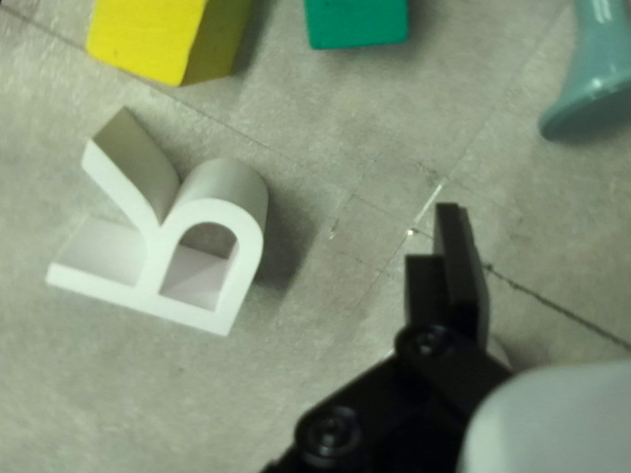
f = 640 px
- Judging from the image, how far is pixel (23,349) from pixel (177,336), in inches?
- Approximately 2.5 in.
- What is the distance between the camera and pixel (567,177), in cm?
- Approximately 25.6 cm.
